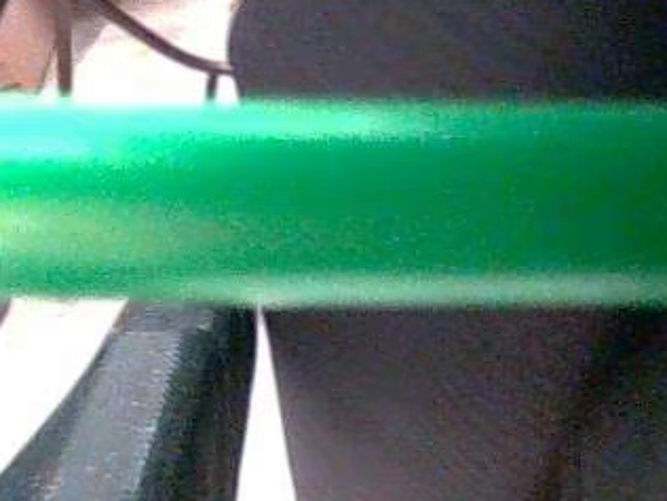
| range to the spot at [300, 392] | 8.8 cm |
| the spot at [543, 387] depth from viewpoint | 6.8 cm |
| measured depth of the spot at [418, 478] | 8.4 cm |
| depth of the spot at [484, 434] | 7.5 cm |
